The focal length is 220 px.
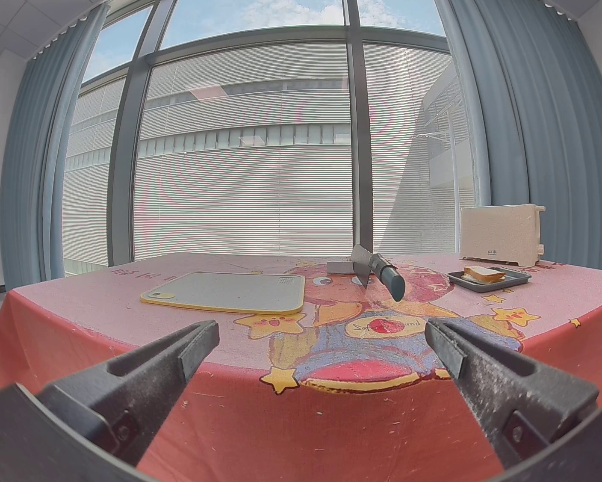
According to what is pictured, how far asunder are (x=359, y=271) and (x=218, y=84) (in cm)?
133.8

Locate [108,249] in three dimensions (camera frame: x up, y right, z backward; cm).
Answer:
(-7.8, -117.3, -113.7)

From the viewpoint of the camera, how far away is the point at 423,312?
277 millimetres

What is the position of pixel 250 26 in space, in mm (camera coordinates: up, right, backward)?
(1352, -350, -1038)

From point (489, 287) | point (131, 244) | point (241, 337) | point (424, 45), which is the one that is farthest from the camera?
point (131, 244)

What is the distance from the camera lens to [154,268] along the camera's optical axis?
521 mm

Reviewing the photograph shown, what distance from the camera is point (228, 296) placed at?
0.351 m

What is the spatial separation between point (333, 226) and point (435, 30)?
4.652ft

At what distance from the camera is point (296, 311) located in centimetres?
30.2

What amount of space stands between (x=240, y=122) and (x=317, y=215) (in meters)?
0.668

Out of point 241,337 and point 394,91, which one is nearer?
point 241,337

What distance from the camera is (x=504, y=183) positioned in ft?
2.486

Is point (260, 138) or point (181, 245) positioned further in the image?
point (181, 245)

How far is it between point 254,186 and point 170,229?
22.78 inches

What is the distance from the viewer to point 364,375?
166 millimetres

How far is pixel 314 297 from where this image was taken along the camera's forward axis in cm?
36.2

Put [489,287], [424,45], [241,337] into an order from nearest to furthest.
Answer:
[241,337] → [489,287] → [424,45]

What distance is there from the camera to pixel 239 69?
1086 millimetres

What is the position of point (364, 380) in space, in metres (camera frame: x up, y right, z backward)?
(-0.113, 0.049, -0.162)

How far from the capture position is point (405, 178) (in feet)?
3.365

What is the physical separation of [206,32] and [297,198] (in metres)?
1.349

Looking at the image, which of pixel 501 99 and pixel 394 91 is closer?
pixel 501 99

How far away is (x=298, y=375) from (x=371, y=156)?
0.992 m
